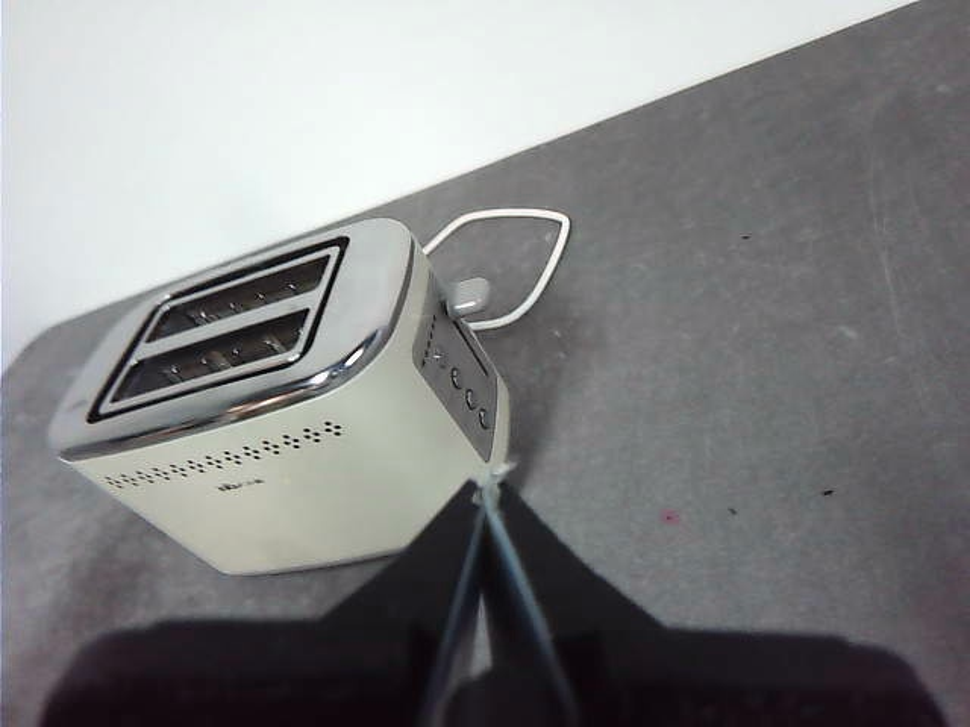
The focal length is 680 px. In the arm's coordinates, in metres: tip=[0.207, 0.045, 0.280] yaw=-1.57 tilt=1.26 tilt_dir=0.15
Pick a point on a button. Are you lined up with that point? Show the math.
Button: at (470, 293)
Going straight down, the gripper lands: below the picture
Error right in the picture: about -0.071 m
Error up in the picture: about 0.266 m
Picture right, in the arm's axes = (cos(yaw), sin(yaw)) = (cos(-1.57), sin(-1.57)) = (0.001, -1.000)
Picture up, in the arm's axes = (-sin(yaw), cos(yaw)) = (1.000, 0.001)
Move = error right * picture right + error up * picture up = -0.071 * (0.001, -1.000) + 0.266 * (1.000, 0.001) = (0.266, 0.071) m
New position = tip + move = (0.207, 0.045) + (0.266, 0.071) = (0.473, 0.116) m
Length of the move = sqrt(0.266^2 + 0.071^2) = 0.275 m
Lined up (within 0.02 m)? 0.275 >= 0.02, so no
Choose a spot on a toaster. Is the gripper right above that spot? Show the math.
Toaster: at (256, 411)
Going straight down, the gripper lands: below the picture
Error right in the picture: about -0.175 m
Error up in the picture: about 0.170 m
Picture right, in the arm's axes = (cos(yaw), sin(yaw)) = (cos(-1.57), sin(-1.57)) = (0.001, -1.000)
Picture up, in the arm's axes = (-sin(yaw), cos(yaw)) = (1.000, 0.001)
Move = error right * picture right + error up * picture up = -0.175 * (0.001, -1.000) + 0.170 * (1.000, 0.001) = (0.170, 0.175) m
New position = tip + move = (0.207, 0.045) + (0.170, 0.175) = (0.377, 0.220) m
Length of the move = sqrt(0.170^2 + 0.175^2) = 0.244 m
Lined up (within 0.02 m)? 0.244 >= 0.02, so no
